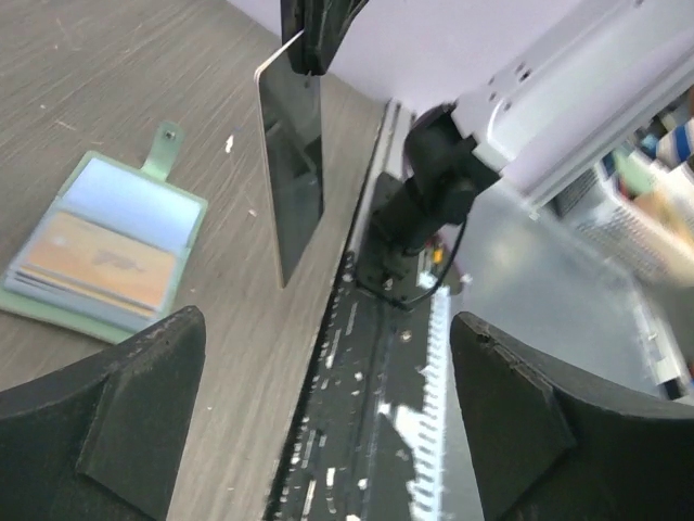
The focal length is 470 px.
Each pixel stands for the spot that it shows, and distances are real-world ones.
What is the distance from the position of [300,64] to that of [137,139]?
313 millimetres

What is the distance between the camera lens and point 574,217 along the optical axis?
801 millimetres

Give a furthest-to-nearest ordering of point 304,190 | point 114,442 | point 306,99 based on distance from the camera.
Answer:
1. point 304,190
2. point 306,99
3. point 114,442

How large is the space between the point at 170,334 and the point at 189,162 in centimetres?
35.1

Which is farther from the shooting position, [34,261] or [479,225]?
[479,225]

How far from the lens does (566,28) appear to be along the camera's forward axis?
36.7cm

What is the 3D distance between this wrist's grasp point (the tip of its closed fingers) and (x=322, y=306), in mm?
274

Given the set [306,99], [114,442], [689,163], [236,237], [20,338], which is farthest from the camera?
[689,163]

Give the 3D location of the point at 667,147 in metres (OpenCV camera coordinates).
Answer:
(0.949, -0.336, 1.405)

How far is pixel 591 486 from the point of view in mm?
69

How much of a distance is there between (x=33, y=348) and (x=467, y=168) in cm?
35.7

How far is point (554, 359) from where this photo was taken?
102mm

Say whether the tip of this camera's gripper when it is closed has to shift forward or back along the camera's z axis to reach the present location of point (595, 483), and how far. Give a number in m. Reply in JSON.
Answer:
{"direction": "back", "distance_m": 0.081}

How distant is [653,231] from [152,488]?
86.3cm

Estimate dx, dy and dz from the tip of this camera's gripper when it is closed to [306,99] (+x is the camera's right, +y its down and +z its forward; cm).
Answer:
(-0.8, -7.8, 2.2)

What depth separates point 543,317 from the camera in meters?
0.61

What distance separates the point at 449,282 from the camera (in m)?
0.55

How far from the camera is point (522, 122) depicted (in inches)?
15.52

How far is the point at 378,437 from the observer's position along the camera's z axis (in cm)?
37.0

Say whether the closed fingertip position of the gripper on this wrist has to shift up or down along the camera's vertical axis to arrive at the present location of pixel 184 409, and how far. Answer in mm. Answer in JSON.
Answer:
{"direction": "down", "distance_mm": 22}

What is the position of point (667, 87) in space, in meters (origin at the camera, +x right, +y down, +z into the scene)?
(0.430, -0.232, 0.636)

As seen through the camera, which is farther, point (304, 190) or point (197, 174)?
point (197, 174)

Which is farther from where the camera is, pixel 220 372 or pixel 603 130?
pixel 603 130

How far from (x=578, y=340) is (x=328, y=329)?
1.285 feet

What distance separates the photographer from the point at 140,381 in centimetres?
9.8

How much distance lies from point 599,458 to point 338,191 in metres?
0.48

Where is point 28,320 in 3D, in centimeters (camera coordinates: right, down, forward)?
(-19.8, 3.7, 28.3)
